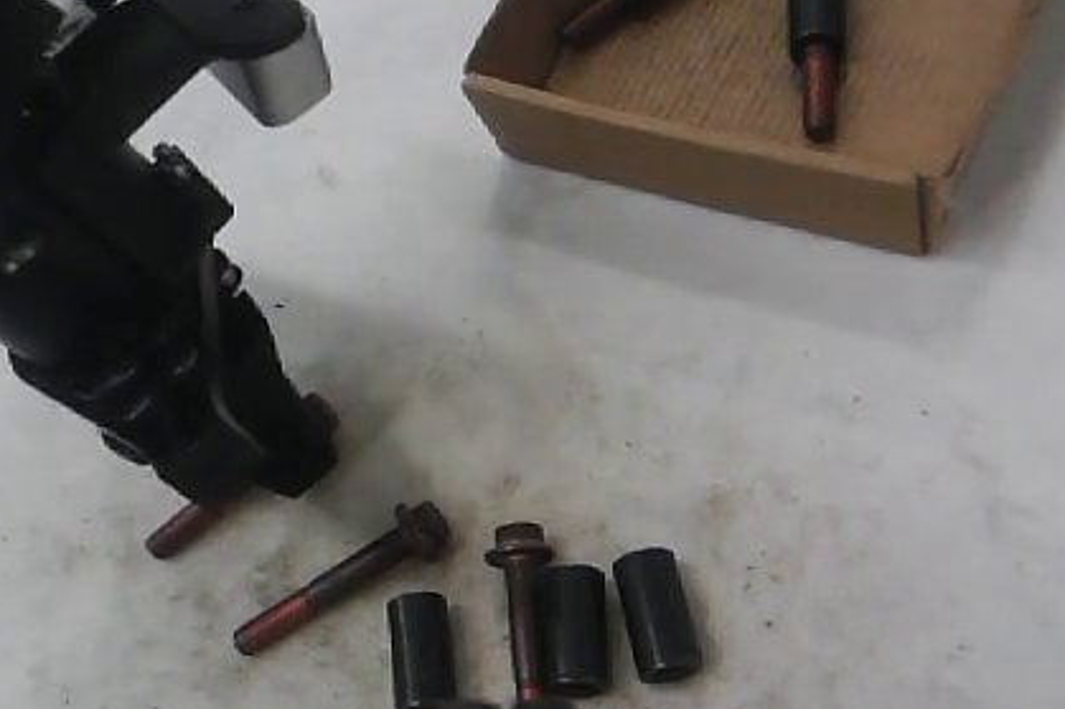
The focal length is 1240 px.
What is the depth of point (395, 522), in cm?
38.9
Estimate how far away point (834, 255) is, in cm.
38.0
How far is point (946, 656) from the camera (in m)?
0.322
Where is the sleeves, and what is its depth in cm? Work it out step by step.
Pixel: (573, 628)
Endpoints: (571, 564), (580, 698)
Apparent span = √((580 - 571)² + (698 - 564)²) = 134 px
Actual span ≈ 3.7 cm
Depth = focal length × actual span / apparent span = 1240 × 3.7 / 134 = 34.2 cm
